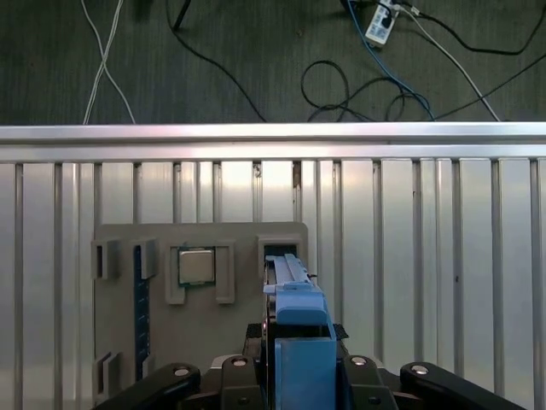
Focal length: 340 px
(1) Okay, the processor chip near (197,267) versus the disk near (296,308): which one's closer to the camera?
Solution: The disk.
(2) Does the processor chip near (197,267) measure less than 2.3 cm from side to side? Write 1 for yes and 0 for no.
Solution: 0
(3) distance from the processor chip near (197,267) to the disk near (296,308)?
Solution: About 8.2 in.
